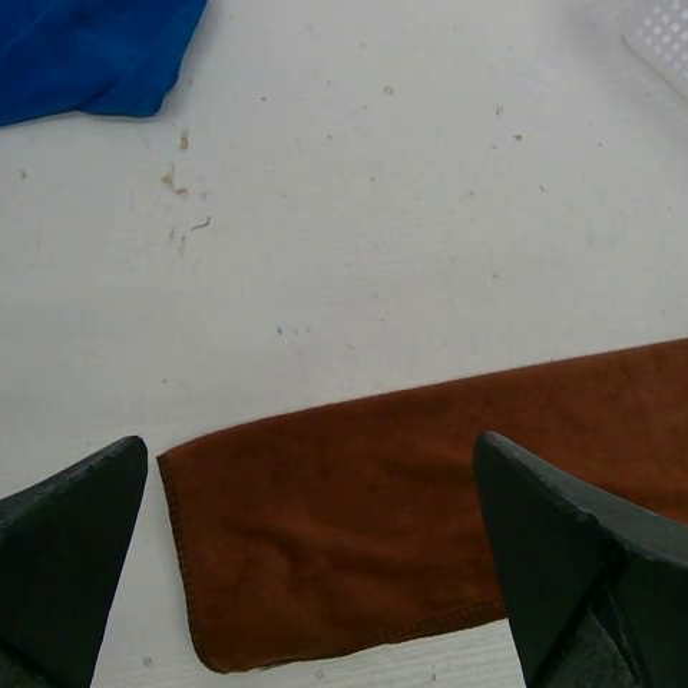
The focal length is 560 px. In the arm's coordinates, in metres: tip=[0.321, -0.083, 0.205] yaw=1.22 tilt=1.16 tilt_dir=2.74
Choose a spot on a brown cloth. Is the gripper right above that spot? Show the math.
Brown cloth: pixel (330, 531)
Spot straight below the gripper: (282, 489)
Error right in the picture ~ 0.029 m
Error up in the picture ~ -0.024 m
Picture right, in the arm's axes = (cos(yaw), sin(yaw)) = (cos(1.22), sin(1.22)) = (0.344, 0.939)
Picture up, in the arm's axes = (-sin(yaw), cos(yaw)) = (-0.939, 0.344)
Move = error right * picture right + error up * picture up = 0.029 * (0.344, 0.939) + (-0.024) * (-0.939, 0.344) = (0.033, 0.019) m
Target = tip + move = (0.321, -0.083) + (0.033, 0.019) = (0.354, -0.064) m
Length of the move = sqrt(0.033**2 + 0.019**2) = 0.038 m
Lined up (within 0.02 m)? 0.038 >= 0.02, so no
